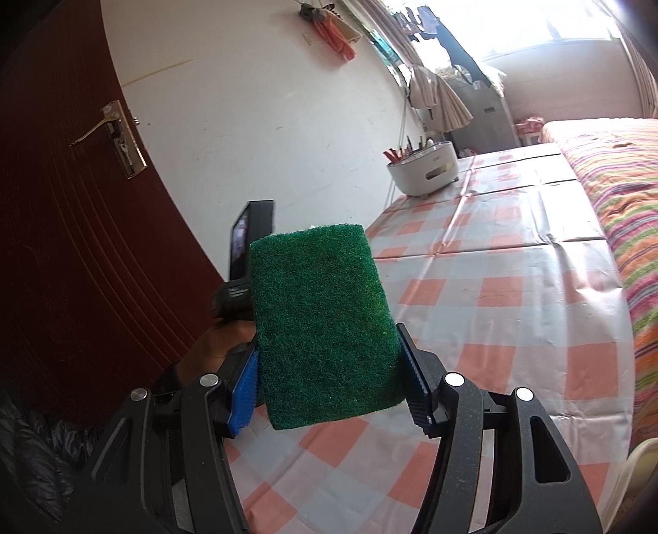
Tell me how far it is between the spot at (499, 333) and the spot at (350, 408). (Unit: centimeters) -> Close to 21cm.
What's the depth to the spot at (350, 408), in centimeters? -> It's roughly 9cm from the lens.
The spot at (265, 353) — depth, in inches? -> It's 4in away.
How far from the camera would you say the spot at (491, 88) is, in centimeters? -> 120cm or so.
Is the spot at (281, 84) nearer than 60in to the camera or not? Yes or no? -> Yes.
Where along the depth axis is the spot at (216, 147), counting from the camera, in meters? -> Approximately 0.62m.
